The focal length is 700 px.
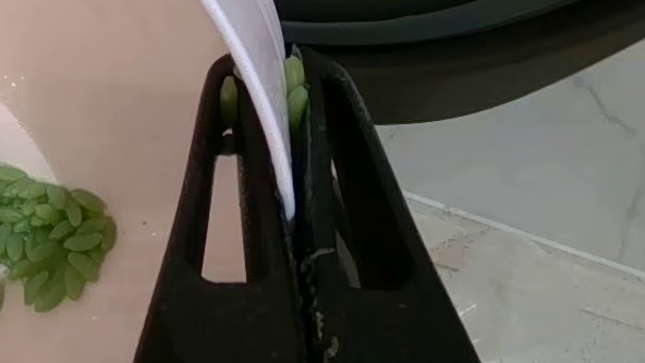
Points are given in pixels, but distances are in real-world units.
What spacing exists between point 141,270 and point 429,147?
29.2cm

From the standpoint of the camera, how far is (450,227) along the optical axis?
502 millimetres

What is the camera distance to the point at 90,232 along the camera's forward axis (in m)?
0.194

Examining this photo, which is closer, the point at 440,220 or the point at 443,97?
the point at 443,97

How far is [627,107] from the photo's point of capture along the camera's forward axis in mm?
432

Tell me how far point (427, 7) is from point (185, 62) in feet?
0.251

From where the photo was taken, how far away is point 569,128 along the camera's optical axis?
0.442 meters

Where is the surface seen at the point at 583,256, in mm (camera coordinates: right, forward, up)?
(177, 527, -50)

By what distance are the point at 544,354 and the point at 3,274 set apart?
41.8 cm

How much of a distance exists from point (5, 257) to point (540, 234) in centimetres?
39.9

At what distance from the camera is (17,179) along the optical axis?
19.5 centimetres

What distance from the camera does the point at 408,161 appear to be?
0.466 metres

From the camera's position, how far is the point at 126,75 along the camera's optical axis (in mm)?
178

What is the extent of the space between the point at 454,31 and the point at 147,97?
0.291 feet

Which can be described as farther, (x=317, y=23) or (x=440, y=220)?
(x=440, y=220)

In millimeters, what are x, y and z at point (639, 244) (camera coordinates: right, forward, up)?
(210, 520, -40)

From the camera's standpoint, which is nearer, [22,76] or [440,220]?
[22,76]

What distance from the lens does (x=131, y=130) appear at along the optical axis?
18.6 centimetres

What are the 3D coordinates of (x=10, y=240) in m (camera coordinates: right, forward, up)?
(-0.088, 0.190, -0.017)

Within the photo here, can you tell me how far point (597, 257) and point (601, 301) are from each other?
0.134 feet

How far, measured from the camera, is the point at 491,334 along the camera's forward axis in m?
0.512
